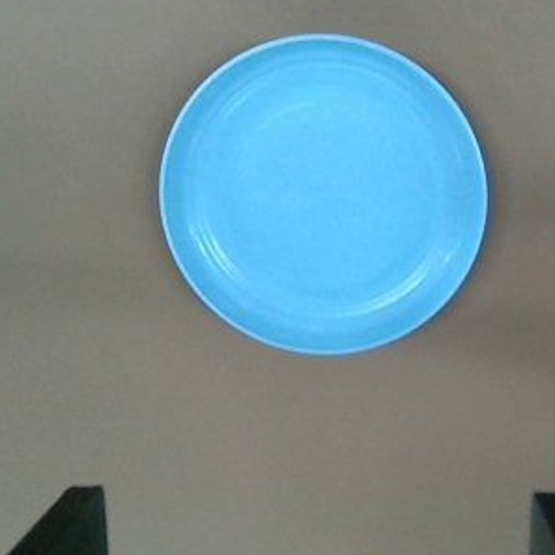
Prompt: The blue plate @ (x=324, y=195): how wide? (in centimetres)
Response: 20.0 cm, roughly.

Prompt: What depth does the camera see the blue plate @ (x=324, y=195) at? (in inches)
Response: It's roughly 18.0 in from the lens.

